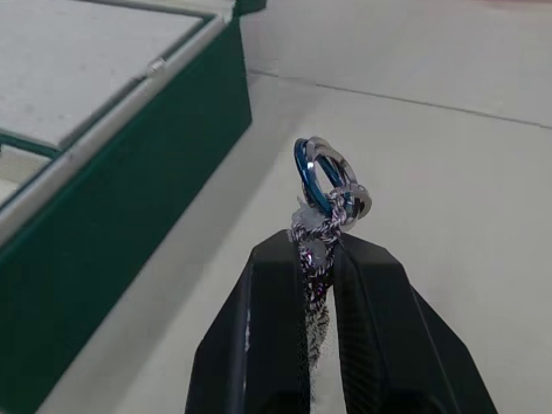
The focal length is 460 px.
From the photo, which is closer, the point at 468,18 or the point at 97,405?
the point at 97,405

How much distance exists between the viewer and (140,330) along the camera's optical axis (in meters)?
0.17

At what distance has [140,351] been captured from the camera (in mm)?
161

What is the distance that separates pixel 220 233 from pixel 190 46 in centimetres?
7.7

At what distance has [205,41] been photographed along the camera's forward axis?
188 mm

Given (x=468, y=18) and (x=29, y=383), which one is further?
(x=468, y=18)

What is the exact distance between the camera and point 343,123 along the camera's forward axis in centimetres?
24.0

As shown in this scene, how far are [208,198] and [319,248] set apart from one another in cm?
12.6

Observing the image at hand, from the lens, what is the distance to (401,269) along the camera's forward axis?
0.08 metres

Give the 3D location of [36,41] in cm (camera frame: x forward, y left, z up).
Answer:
(19.3, 10.1, 7.0)

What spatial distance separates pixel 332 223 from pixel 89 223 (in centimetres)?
9.1

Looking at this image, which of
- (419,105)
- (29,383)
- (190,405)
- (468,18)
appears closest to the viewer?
(190,405)

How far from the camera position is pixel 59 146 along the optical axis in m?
0.14

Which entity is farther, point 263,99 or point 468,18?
point 468,18

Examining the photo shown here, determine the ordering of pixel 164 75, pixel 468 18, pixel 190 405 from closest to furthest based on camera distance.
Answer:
pixel 190 405, pixel 164 75, pixel 468 18

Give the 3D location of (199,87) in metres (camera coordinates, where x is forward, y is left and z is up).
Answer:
(0.188, 0.032, 0.049)

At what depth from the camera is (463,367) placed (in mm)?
64

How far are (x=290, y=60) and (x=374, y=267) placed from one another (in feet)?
0.76

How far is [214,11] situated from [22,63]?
3.26 inches

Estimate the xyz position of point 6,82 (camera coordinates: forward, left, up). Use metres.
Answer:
(0.172, 0.102, 0.047)

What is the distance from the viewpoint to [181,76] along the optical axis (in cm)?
17.5

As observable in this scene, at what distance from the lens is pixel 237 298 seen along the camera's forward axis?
0.236 feet

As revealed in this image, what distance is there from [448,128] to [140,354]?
17.6 cm
